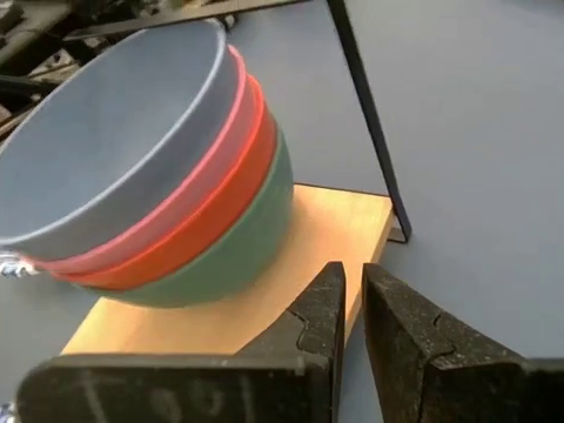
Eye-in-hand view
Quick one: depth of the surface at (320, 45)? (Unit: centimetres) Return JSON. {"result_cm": 48.1}
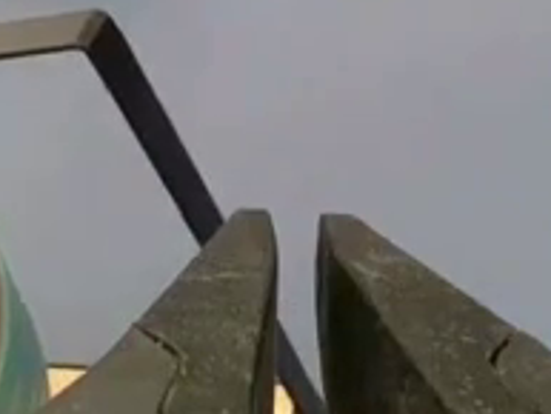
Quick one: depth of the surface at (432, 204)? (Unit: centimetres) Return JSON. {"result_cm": 34.9}
